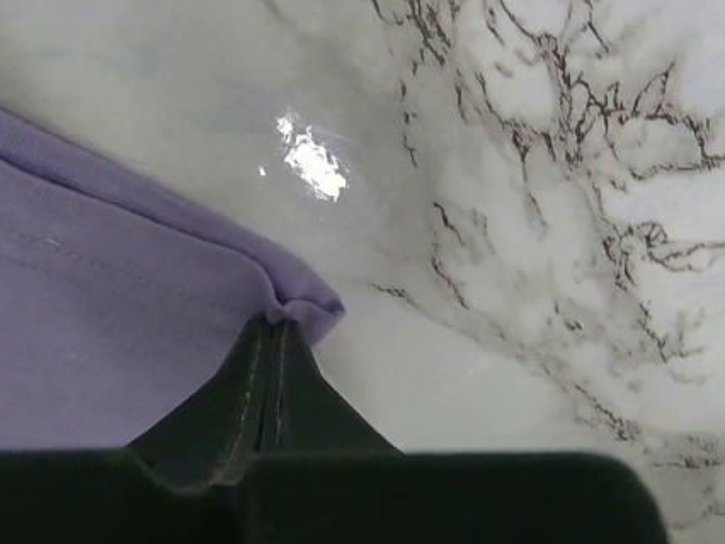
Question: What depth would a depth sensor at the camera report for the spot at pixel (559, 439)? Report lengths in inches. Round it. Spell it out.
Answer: eight inches

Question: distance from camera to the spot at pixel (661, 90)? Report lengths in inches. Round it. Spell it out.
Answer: six inches

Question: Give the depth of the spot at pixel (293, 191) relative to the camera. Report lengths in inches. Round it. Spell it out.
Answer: five inches

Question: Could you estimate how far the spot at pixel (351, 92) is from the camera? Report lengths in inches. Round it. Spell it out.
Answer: five inches

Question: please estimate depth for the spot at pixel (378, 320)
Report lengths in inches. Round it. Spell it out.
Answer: six inches

